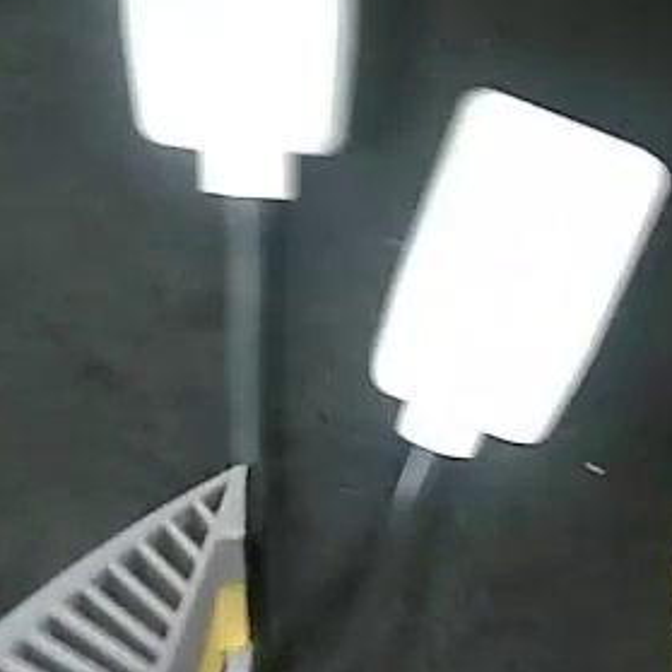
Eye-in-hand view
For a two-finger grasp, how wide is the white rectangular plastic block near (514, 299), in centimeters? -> Around 3.2 centimeters
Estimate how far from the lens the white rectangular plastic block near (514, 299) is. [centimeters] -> Around 16.5 centimeters
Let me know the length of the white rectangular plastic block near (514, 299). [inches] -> Around 2.2 inches
